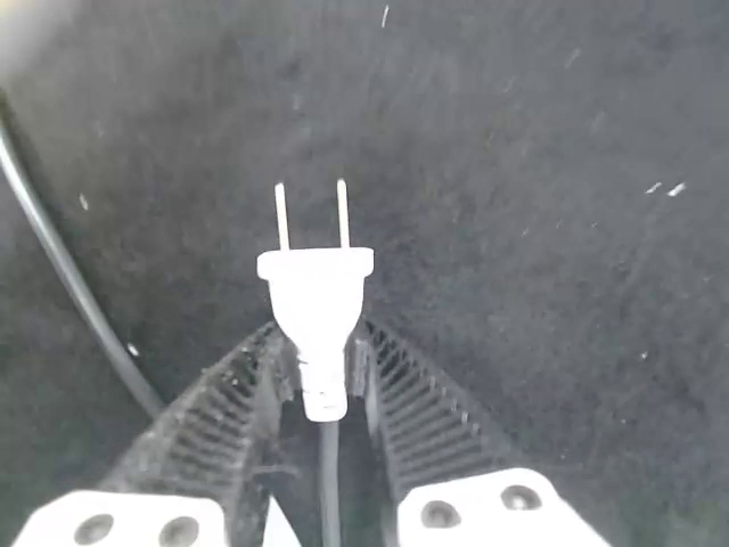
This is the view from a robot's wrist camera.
The white two-prong plug at pixel [316, 280]: less than 70 mm from camera? Yes or no? no
58 mm — is point [546, 135] closer than that to the camera? Yes or no? no
The white two-prong plug at pixel [316, 280] and point [588, 465]: distance? Measure in mm. approx. 95 mm
How far away from the viewer does point [181, 421] sit? Measure in mm. approx. 90 mm
Find the depth of point [50, 266]. Measure in mm. approx. 135 mm
Camera-to-point [601, 480] range? Measure in mm. approx. 146 mm
What's the range from the camera to point [680, 239]? Measure in mm. approx. 146 mm
